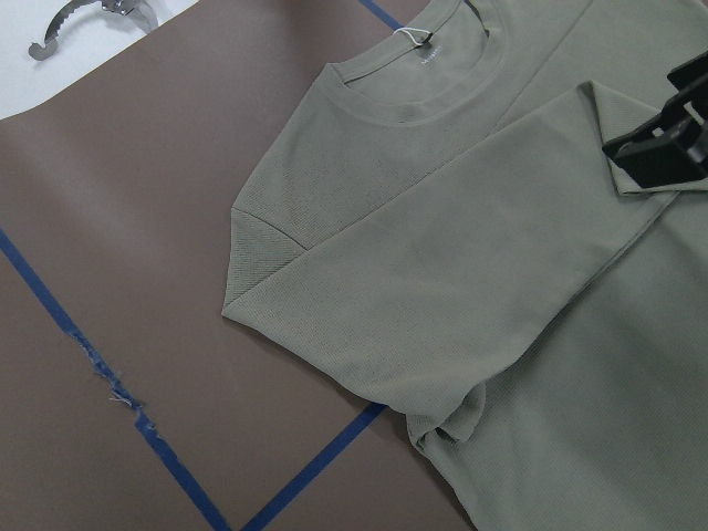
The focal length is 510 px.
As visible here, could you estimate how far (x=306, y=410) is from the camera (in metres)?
0.379

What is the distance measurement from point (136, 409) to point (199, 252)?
12.9cm

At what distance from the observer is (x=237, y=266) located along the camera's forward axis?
0.416 meters

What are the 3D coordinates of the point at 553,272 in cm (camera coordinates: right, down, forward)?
(16.0, 0.3, 41.5)

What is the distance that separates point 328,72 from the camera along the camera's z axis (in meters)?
0.479

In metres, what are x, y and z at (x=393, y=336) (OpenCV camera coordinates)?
(0.030, 0.053, 0.396)

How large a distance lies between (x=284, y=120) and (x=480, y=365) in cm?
27.1

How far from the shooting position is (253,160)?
0.449m

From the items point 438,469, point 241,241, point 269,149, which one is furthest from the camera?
point 269,149

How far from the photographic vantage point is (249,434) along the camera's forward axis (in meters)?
0.373

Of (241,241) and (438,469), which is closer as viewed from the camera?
(438,469)

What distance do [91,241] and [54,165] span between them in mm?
84

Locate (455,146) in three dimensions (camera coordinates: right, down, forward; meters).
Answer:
(0.089, -0.108, 0.455)

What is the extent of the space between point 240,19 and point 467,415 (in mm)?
419

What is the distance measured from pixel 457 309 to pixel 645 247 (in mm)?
168

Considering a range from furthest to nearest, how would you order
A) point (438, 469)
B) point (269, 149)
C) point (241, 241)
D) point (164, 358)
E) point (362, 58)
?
point (362, 58), point (269, 149), point (241, 241), point (164, 358), point (438, 469)

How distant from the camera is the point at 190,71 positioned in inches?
18.91

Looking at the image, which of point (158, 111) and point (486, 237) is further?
point (158, 111)

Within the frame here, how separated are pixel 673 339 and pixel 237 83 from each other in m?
0.428

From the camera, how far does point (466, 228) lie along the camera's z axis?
0.427 meters

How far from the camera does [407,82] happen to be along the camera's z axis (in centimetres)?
47.8

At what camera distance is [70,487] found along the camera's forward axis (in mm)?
360
